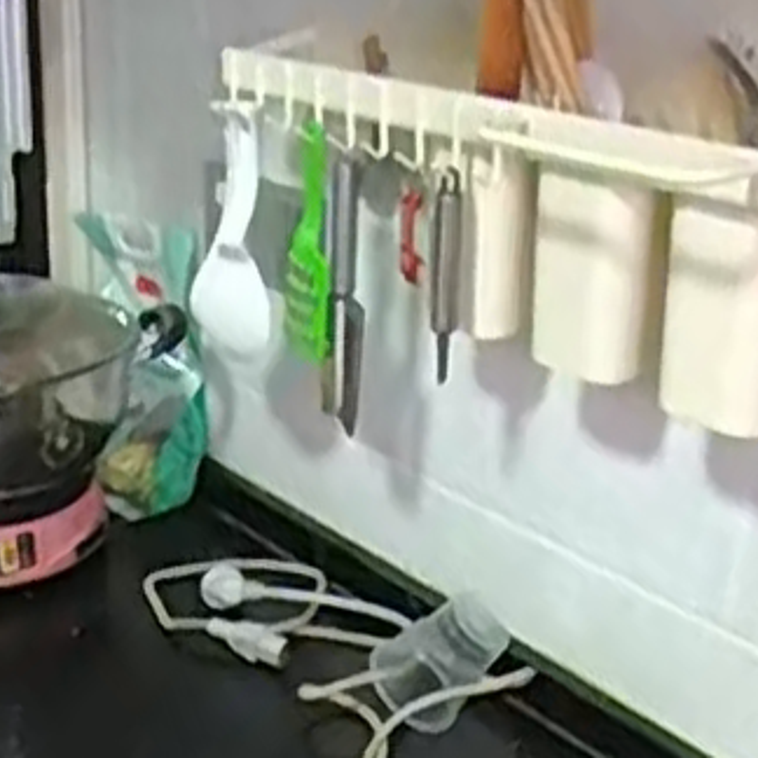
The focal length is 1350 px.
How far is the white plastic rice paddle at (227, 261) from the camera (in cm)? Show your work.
Edge pixels: (231, 101), (229, 352)
Physical size ≈ 18.4 cm
Size in the image = √((231 - 229)² + (352 - 101)²) = 251 px
Depth = focal length · physical size / size in the image = 1350 · 18.4 / 251 = 99.0 cm
